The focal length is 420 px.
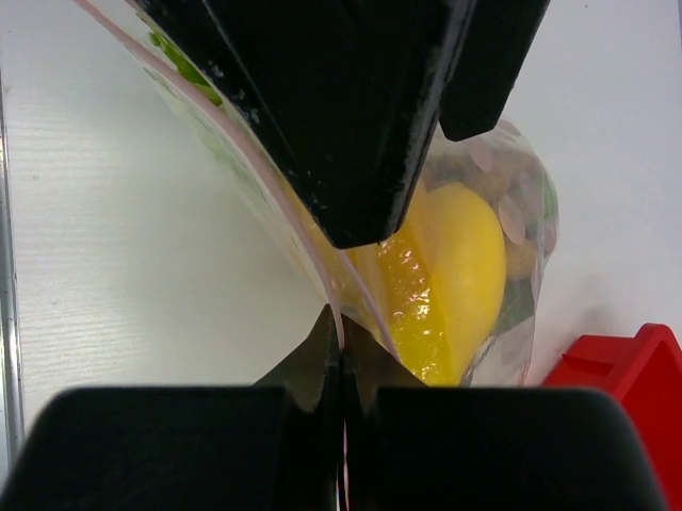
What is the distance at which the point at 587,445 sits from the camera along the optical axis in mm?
31

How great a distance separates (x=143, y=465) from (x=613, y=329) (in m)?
0.520

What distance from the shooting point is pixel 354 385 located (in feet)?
0.256

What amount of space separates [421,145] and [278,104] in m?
0.022

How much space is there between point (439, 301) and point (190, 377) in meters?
0.171

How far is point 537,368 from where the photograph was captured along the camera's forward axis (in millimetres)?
395

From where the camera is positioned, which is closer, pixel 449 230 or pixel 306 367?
pixel 306 367

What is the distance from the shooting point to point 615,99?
463mm

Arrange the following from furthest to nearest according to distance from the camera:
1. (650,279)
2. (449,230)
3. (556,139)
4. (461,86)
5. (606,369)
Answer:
(650,279)
(556,139)
(606,369)
(449,230)
(461,86)

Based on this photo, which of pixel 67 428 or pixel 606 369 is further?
pixel 606 369

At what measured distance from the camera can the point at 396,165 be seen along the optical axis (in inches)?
2.41

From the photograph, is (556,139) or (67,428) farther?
(556,139)

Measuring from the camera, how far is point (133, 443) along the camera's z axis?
1.23 inches

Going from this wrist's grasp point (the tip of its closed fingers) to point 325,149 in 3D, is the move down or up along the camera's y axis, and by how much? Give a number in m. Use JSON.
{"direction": "up", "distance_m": 0.037}

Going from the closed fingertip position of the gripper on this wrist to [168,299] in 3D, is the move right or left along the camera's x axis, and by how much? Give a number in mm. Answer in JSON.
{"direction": "left", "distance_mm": 107}

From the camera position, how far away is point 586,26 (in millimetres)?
447

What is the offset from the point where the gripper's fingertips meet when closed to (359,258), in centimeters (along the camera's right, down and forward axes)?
(0.7, -2.0, 0.4)

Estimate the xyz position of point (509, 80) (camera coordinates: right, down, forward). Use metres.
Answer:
(0.041, -0.045, 0.104)

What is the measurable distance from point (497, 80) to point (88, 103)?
23.8 centimetres

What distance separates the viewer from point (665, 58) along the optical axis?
508 mm

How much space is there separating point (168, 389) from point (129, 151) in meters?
0.257

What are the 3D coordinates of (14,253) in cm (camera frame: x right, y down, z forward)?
(-18.0, -0.3, 22.5)

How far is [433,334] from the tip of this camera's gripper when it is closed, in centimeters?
5.2

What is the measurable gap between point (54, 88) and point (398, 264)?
0.732ft

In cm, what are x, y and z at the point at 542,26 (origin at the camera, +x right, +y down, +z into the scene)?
(19.9, -23.6, 41.6)

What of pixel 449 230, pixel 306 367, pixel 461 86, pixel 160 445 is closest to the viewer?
pixel 160 445

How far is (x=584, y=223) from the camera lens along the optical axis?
432 millimetres
